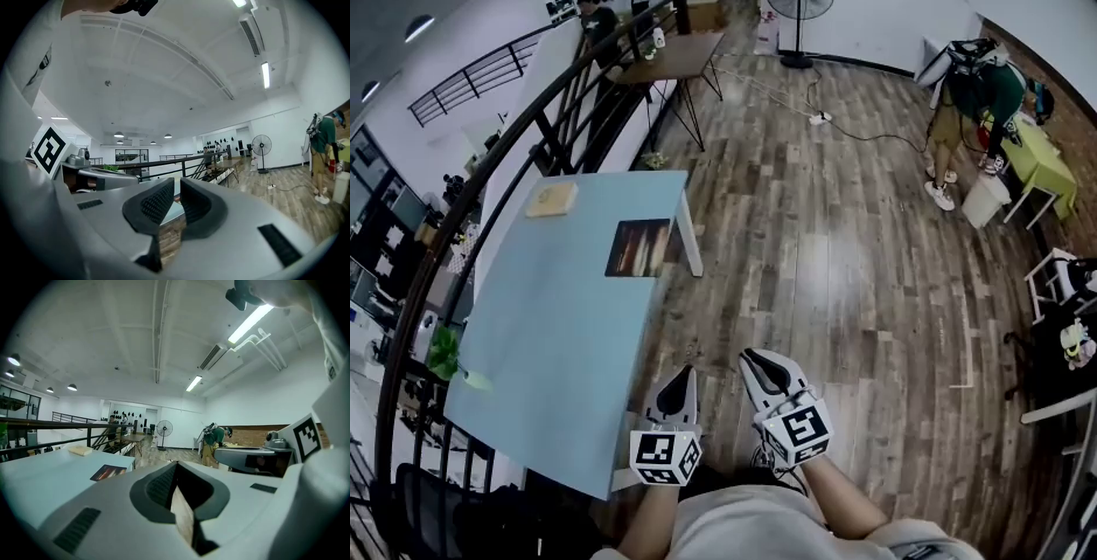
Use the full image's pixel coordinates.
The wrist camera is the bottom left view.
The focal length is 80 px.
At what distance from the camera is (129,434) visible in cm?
230.1

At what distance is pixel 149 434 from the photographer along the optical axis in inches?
237.29

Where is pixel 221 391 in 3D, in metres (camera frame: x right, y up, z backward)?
(2.099, 1.352, -3.340)

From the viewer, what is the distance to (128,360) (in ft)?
8.363

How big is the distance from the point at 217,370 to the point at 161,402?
2.900m

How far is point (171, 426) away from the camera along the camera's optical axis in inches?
159.68

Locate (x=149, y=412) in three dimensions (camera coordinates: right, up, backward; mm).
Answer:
(-1865, 575, -5878)

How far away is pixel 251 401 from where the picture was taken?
1947 mm

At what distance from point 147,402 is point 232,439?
4038mm

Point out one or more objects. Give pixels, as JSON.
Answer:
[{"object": "tan block", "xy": [81, 450]}]

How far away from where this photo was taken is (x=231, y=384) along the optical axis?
9.013ft

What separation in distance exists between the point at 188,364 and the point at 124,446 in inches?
149.92

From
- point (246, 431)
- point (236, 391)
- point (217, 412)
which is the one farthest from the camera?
point (217, 412)

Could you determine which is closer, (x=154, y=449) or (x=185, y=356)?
(x=185, y=356)

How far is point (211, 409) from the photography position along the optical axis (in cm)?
392.6

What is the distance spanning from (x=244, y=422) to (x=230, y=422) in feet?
1.809

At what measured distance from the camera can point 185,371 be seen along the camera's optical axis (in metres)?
3.042
